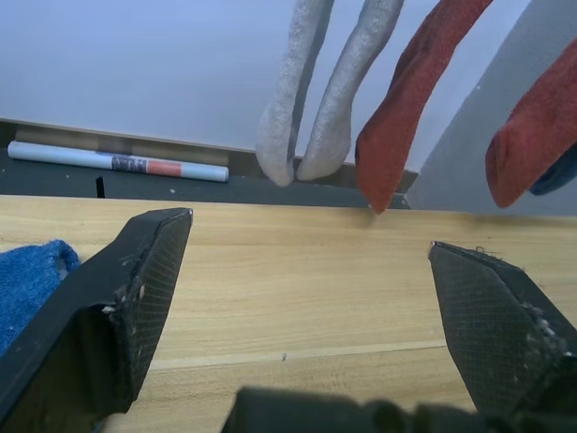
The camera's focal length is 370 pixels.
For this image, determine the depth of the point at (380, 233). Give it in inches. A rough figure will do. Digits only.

13

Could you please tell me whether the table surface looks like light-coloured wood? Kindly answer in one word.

Yes

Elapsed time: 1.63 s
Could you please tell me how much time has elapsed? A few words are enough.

1.63 seconds elapsed

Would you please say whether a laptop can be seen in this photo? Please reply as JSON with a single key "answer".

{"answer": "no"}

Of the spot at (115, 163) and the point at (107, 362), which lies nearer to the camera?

point at (107, 362)

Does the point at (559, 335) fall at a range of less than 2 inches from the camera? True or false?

False

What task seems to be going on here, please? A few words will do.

Possibly handling hanging socks or cloth items

